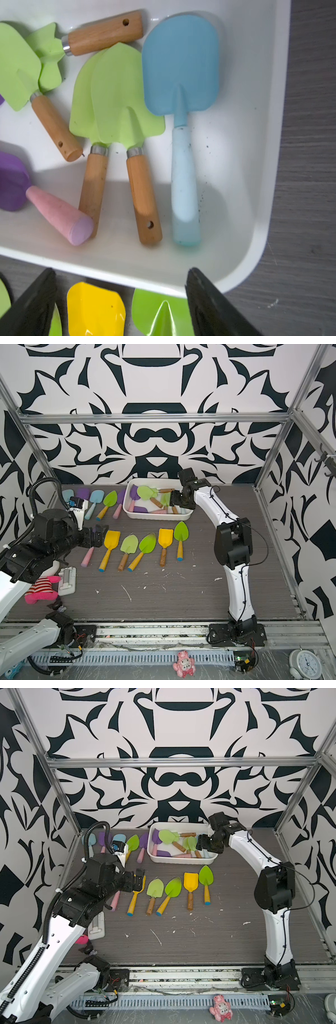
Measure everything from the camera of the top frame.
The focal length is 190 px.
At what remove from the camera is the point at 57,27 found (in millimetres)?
194

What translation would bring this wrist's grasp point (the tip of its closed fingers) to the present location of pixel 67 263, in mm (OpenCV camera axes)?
(-61, 23, 48)

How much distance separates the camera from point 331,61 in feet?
0.661

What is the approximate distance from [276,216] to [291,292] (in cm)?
6.6

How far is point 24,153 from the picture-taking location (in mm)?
209

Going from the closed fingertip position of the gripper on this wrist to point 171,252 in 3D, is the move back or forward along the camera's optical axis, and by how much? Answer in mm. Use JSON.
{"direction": "forward", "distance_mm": 80}

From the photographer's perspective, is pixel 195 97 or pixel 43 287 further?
pixel 195 97

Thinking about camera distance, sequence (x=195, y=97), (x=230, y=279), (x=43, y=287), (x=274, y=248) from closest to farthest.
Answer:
(x=43, y=287) < (x=230, y=279) < (x=195, y=97) < (x=274, y=248)

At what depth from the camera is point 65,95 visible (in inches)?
8.03

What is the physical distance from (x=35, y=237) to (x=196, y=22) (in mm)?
243

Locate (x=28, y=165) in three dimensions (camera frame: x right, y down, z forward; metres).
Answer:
(-0.178, -0.003, 0.208)

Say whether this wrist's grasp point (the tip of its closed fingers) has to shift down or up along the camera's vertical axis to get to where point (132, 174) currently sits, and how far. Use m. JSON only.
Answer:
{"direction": "up", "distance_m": 0.045}

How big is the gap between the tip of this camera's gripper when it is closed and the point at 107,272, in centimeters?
5.8

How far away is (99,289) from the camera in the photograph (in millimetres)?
194

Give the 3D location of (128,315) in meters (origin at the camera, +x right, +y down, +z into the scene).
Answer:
(-0.046, 0.157, 0.208)

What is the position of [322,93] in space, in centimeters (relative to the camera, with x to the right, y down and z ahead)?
(13.1, -6.1, 20.2)

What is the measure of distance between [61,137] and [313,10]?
258mm

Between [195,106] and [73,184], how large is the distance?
0.156 metres

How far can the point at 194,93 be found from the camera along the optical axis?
183 mm

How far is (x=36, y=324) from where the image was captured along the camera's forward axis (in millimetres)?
52

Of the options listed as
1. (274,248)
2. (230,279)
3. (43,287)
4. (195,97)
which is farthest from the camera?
(274,248)

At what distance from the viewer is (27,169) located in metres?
0.208

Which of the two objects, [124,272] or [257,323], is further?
[257,323]

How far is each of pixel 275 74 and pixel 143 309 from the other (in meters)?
0.229

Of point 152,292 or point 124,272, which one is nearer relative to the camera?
point 124,272

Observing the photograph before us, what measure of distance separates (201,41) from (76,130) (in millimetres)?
143

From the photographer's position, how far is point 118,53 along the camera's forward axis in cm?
18.4
